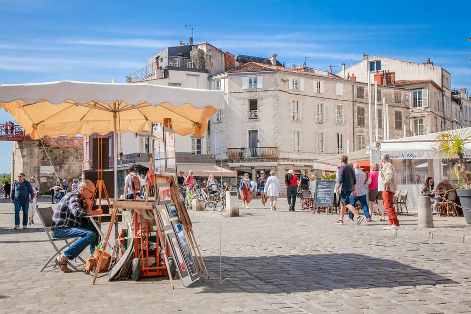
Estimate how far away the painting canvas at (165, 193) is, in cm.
580.9
